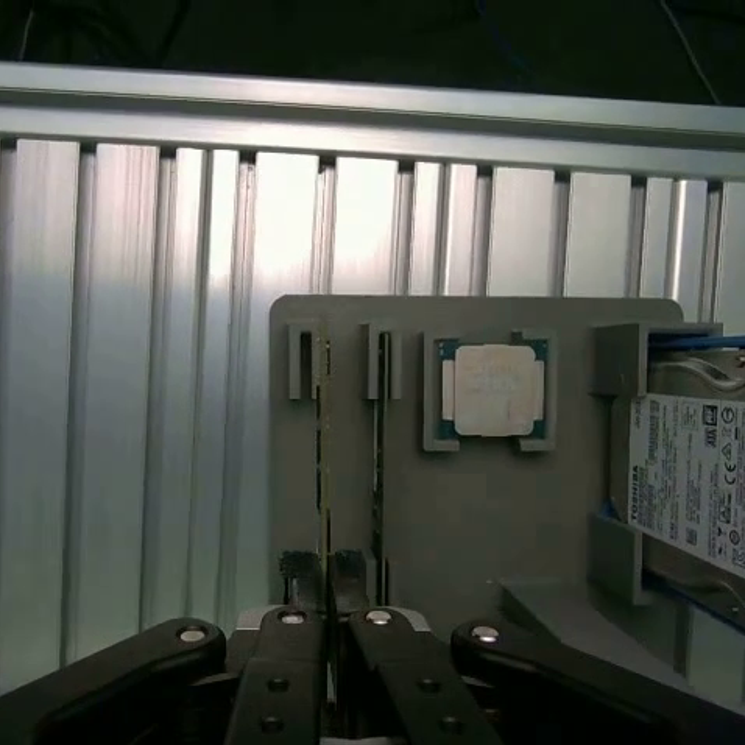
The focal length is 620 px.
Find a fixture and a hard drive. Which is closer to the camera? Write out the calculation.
Fixture: at (488, 529), depth ≈ 30.4 cm
Hard drive: at (699, 483), depth ≈ 23.5 cm
Compare the depths: 23.5 < 30.4
Closer: hard drive
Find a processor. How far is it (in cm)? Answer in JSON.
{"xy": [491, 390], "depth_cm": 29.0}
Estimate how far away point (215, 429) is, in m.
0.309
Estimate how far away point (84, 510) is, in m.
0.309
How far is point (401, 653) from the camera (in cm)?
9.4
